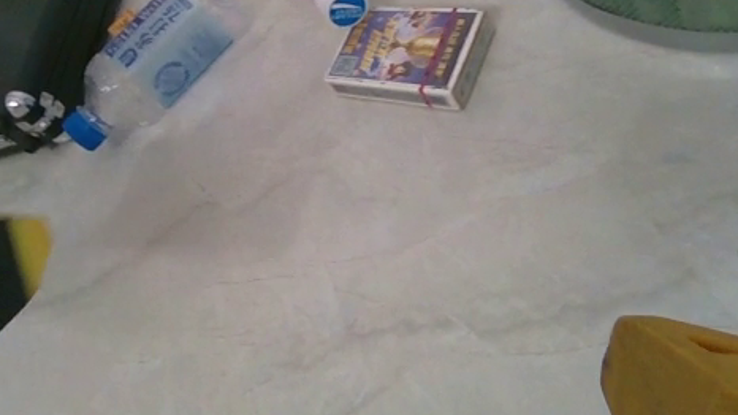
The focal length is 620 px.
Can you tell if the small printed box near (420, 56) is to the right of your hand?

Yes.

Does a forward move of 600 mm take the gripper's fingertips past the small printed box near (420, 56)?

Yes.

